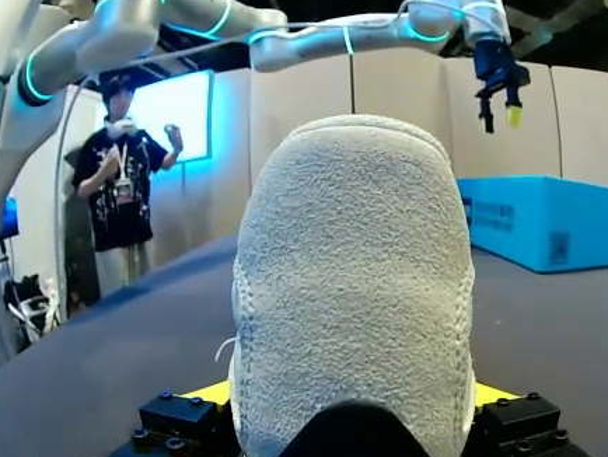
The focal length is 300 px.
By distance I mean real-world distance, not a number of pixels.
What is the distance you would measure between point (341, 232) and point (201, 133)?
6.800 feet

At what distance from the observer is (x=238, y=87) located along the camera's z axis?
1.948 metres

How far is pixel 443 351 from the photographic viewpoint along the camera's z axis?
0.176ft

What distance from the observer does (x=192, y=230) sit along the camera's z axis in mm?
1960

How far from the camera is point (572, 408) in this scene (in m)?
0.085

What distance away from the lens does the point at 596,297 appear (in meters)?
0.206

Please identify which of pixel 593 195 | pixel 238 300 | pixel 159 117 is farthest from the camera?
pixel 159 117

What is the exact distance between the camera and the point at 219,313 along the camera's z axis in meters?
0.289

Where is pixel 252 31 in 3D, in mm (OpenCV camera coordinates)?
(-143, -484, 600)

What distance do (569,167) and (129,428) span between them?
89.71 inches

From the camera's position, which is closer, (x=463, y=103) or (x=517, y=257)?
(x=517, y=257)

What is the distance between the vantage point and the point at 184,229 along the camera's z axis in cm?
194.9

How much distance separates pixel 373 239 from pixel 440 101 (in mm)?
2045

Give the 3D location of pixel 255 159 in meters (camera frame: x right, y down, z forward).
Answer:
(-0.338, -0.479, 1.979)

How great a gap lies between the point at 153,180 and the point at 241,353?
7.028ft

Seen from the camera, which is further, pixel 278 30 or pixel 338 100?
pixel 338 100

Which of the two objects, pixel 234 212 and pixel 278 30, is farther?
pixel 234 212

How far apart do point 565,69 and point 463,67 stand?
79.4 centimetres

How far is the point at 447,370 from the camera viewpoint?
5.3cm

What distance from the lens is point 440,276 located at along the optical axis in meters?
0.059

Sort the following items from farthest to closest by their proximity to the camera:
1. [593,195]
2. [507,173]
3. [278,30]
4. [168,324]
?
[507,173] → [278,30] → [593,195] → [168,324]

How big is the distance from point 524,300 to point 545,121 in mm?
1970

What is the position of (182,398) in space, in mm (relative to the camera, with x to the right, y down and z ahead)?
(-43, 54, 80)
